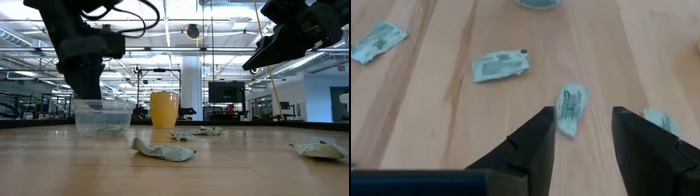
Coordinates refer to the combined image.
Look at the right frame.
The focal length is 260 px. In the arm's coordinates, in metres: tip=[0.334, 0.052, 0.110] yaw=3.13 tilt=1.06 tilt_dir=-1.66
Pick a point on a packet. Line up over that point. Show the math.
Packet: pixel (572, 105)
Where the gripper would land: (551, 194)
Offset right in the image: about 0.018 m
Offset up in the image: about 0.081 m
Image right, in the arm's axes = (cos(yaw), sin(yaw)) = (cos(3.13), sin(3.13)) = (-1.000, 0.012)
Image up, in the arm's axes = (-sin(yaw), cos(yaw)) = (-0.012, -1.000)
Move = offset right * image right + offset up * image up = 0.018 * (-1.000, 0.012) + 0.081 * (-0.012, -1.000) = (-0.019, -0.081) m
New position = tip + move = (0.334, 0.052) + (-0.019, -0.081) = (0.315, -0.029) m
Distance to move = sqrt((-0.019)^2 + (-0.081)^2) = 0.083 m
Lined up before the move (within 0.02 m)? 0.083 >= 0.02, so no
